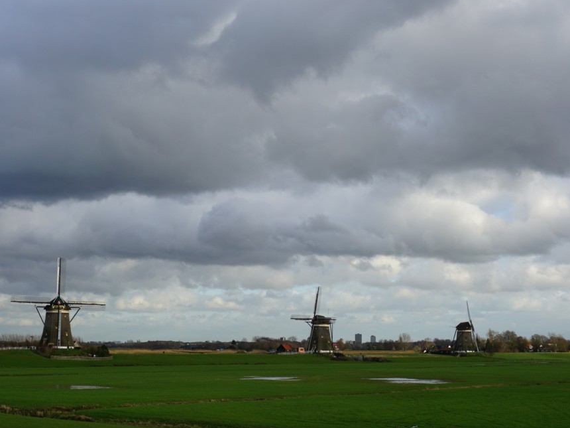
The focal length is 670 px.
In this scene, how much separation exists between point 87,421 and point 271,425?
31.7 ft

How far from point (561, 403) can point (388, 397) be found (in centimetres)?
1186

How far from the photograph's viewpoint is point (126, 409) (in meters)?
41.0

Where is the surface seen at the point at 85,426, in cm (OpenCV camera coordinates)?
(-939, 1002, 3172)

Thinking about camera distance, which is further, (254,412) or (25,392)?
(25,392)

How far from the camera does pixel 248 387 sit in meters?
59.3

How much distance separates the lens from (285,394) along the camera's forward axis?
52.2m

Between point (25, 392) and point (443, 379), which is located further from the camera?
point (443, 379)

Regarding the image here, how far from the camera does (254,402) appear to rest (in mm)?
46043

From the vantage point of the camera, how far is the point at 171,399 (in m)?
47.4

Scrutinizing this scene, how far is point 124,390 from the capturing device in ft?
178

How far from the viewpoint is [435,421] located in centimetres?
3617

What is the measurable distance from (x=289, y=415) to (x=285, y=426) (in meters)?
4.29

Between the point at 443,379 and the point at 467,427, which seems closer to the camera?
the point at 467,427

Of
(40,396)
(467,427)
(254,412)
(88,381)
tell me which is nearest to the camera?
(467,427)

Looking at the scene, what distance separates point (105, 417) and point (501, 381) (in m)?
46.5

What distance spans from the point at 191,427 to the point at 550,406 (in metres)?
24.3

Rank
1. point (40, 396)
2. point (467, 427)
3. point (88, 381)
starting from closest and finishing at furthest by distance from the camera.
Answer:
point (467, 427)
point (40, 396)
point (88, 381)

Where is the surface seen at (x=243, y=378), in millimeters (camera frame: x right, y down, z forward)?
(-4541, 18056, 73689)

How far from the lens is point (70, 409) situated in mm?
40217

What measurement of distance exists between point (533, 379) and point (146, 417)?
166 ft

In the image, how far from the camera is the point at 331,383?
2563 inches

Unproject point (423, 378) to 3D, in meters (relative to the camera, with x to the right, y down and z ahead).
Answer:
(15.29, 18.13, 73.96)
